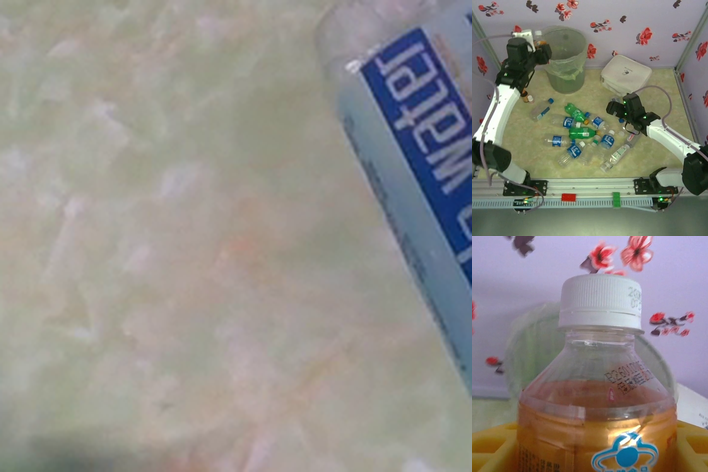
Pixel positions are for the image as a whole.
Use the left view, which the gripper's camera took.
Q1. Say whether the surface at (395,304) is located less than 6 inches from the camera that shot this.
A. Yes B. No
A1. B

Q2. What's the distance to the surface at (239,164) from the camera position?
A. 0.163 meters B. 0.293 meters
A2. B

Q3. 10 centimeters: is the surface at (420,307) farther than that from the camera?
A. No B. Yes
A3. B

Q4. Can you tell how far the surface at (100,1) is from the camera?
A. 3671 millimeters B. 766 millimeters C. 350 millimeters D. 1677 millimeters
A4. C

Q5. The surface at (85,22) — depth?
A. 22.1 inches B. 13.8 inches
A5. B

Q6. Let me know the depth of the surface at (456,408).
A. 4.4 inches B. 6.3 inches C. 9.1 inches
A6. C

